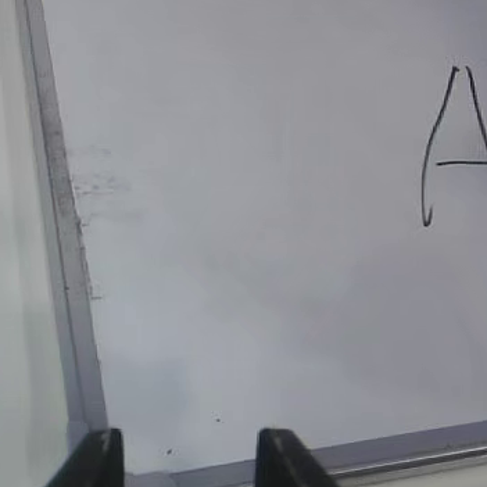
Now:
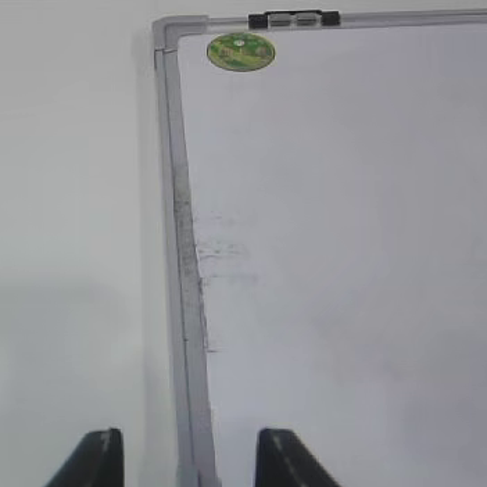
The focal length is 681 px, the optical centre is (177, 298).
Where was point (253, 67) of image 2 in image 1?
out of view
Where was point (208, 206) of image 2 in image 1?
[82, 135]
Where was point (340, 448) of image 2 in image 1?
[233, 388]
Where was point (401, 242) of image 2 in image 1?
[286, 165]
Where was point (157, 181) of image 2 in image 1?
[23, 108]
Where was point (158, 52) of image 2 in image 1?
out of view
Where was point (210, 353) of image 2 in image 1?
[94, 299]
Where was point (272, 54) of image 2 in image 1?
out of view
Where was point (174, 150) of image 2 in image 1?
[39, 72]
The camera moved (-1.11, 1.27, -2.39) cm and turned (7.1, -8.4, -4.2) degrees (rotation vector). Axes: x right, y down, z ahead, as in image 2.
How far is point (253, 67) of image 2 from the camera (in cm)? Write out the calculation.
Same point in image 1: out of view, so can't triangulate
Estimated depth: about 53.6 cm
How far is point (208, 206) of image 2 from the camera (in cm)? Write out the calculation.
Same point in image 1: (82, 135)
Lens distortion: small
With the camera's turn undone = (82, 135) rotated by (-7.1, 8.4, 4.2) degrees = (192, 220)
Shift in x = 192 - 208 = -16 px
Pixels from centre = 192 - 177 = 15 px
Depth = (focal length * move right - pixels from centre * move ahead) / shift = (681 * (-1.11) - 15 * (-2.39)) / (-16) = (-755.91 - (-35.85)) / (-16) = -720.06 / (-16) = 45.0 cm
